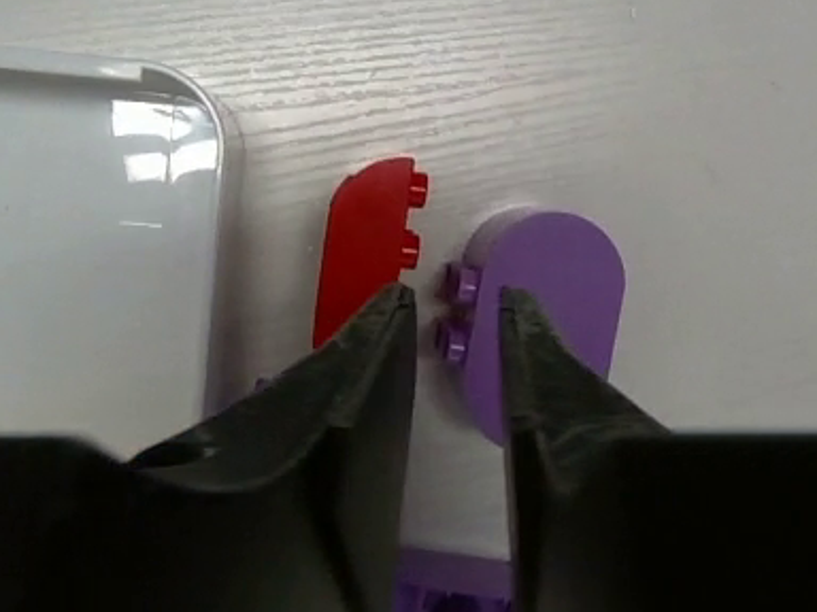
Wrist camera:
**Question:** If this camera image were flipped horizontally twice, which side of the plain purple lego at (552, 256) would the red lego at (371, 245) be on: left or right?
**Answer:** left

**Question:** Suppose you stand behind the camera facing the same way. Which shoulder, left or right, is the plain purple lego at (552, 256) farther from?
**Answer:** left

